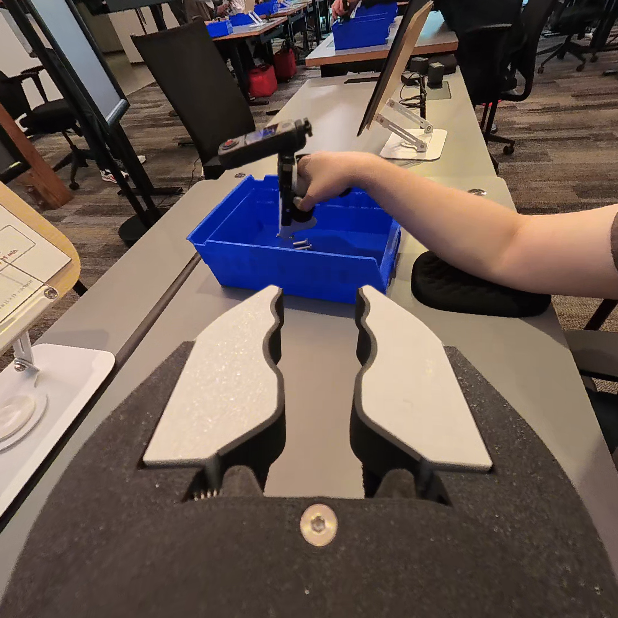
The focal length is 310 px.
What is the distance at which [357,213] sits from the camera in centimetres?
55.8

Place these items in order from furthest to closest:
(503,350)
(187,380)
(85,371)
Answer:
(85,371) → (503,350) → (187,380)

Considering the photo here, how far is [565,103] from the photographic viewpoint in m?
2.657

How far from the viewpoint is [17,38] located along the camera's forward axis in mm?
3788

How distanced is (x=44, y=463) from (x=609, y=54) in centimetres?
583.2

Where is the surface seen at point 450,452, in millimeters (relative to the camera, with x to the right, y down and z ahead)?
(30, 30, 63)

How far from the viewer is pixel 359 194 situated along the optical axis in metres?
0.531

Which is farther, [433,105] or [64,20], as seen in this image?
[433,105]

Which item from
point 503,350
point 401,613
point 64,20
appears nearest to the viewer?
point 401,613

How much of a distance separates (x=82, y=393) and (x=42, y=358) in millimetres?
114

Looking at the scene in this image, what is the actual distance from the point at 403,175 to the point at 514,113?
3.243m

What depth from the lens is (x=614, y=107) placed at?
8.067 feet

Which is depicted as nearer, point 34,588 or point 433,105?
point 34,588

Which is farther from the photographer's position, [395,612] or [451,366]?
[451,366]

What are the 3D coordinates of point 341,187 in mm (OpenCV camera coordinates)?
(50, -174, 439)

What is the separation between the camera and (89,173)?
3085 millimetres

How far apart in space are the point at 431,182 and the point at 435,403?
406 mm

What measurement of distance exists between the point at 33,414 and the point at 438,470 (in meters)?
0.511

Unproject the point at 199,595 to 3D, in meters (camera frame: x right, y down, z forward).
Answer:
(-0.015, 0.039, 0.043)

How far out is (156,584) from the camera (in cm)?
4.4

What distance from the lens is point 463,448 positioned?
2.51 inches

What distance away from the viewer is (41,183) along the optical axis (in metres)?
2.469

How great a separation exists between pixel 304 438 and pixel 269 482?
0.178 feet
